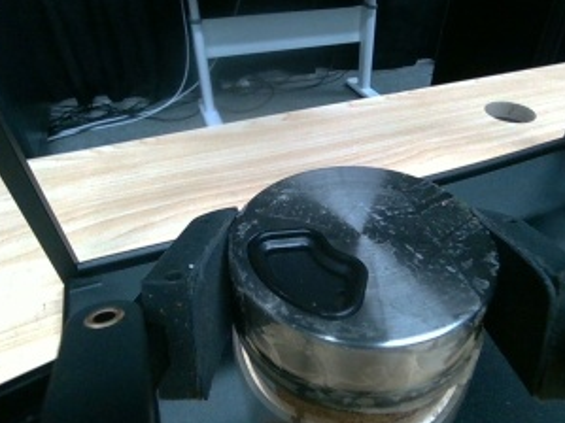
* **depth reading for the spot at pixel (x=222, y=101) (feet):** 7
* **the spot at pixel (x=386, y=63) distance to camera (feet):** 7
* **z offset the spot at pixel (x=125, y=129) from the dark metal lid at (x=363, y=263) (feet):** 6
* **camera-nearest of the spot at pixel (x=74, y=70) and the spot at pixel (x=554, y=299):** spot at pixel (x=554, y=299)
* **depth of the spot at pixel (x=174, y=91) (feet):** 7
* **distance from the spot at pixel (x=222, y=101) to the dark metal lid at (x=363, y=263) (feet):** 7
